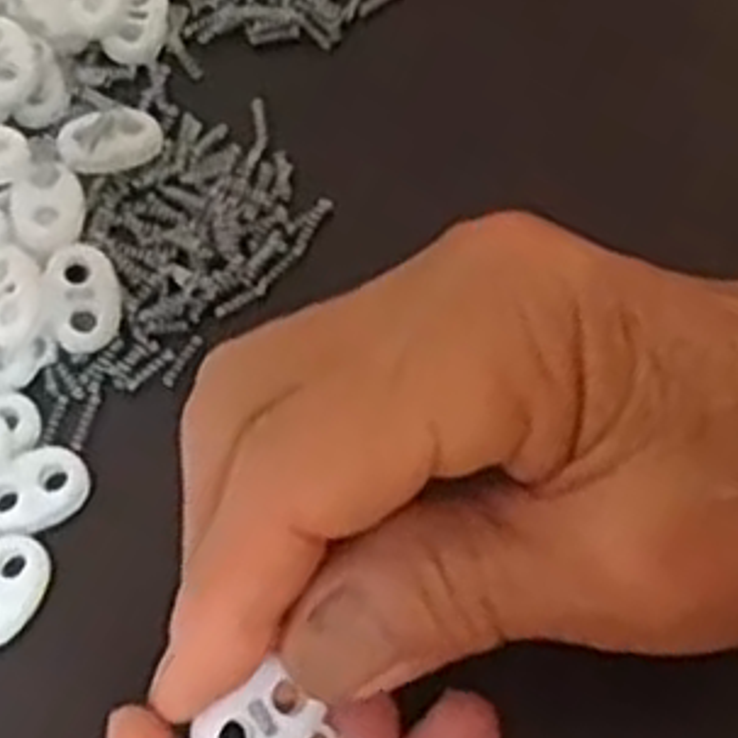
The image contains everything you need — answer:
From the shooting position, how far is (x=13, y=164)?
11.51 inches

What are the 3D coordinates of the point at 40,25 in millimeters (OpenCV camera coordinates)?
(-73, -76, 310)

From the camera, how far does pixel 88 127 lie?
299 mm

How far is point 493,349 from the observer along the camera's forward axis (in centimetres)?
19.1

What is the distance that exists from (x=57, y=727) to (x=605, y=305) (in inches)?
5.48

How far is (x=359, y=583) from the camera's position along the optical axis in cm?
21.7

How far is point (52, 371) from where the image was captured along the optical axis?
0.29 metres

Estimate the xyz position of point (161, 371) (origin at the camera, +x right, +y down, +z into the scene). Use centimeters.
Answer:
(-4.2, 0.0, 28.9)

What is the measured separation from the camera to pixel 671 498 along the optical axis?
193 mm

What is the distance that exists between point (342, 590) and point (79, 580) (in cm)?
8.0

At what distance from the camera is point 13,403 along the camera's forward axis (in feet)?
0.93

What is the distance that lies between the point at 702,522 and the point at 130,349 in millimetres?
136

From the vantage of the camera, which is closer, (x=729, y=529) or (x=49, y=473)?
(x=729, y=529)

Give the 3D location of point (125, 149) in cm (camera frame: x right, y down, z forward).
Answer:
(-5.2, -4.7, 30.1)

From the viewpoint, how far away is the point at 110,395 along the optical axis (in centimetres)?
28.8

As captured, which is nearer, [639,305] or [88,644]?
[639,305]

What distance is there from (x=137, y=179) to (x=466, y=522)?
13.1 cm

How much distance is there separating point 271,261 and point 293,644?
10.3 cm

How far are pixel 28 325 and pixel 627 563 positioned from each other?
0.454ft

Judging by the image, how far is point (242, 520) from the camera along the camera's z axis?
20.6cm

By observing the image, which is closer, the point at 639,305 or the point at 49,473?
the point at 639,305
